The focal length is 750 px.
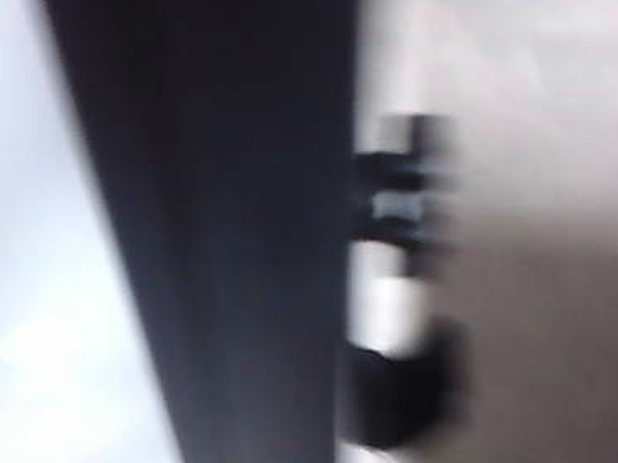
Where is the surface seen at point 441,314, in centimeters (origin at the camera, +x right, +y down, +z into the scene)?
(22.5, 14.1, 125.1)

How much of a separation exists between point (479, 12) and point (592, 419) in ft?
3.678

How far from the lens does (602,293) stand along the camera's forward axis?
4.182 feet

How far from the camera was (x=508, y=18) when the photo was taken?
6.028 ft

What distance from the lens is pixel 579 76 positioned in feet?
5.492

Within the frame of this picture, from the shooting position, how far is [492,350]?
3.935 feet

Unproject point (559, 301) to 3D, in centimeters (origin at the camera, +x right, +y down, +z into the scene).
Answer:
(43.3, 12.0, 126.4)

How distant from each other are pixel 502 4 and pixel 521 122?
0.459m

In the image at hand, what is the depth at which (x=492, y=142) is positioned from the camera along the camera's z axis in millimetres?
1538

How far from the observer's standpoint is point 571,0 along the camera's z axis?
6.204 ft

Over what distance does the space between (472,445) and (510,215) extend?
492mm

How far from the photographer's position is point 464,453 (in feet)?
3.524

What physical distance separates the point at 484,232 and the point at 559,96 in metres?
0.449

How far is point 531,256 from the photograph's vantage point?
4.377ft

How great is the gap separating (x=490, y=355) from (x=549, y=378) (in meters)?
0.099

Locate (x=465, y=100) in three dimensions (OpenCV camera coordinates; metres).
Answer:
(0.342, -0.284, 1.630)

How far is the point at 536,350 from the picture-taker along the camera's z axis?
119.7cm
